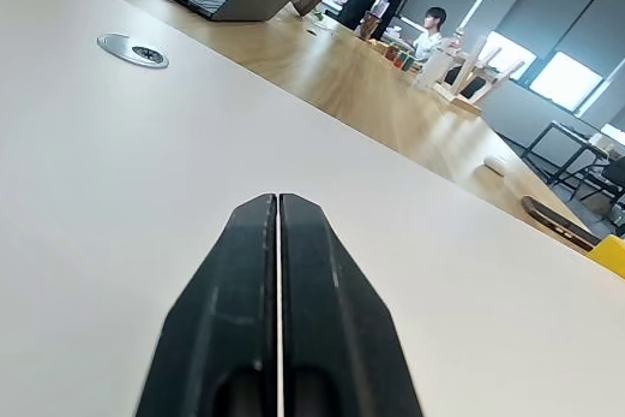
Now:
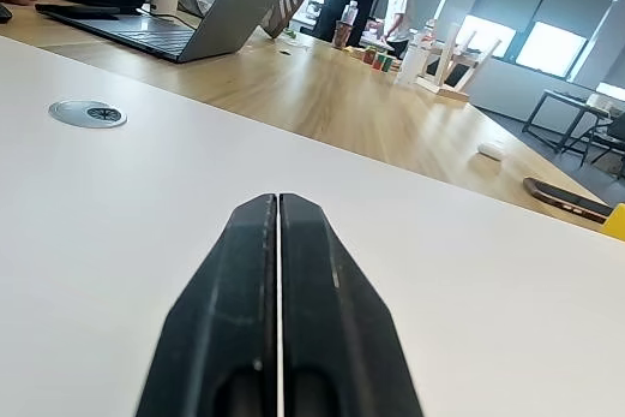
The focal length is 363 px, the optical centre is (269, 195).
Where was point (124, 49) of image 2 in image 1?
out of view
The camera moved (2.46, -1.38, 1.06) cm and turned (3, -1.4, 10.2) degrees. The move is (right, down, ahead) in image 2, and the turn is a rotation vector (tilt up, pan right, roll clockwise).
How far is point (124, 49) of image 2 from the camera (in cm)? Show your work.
In image 1: out of view, so can't triangulate
Depth ≈ 53.8 cm
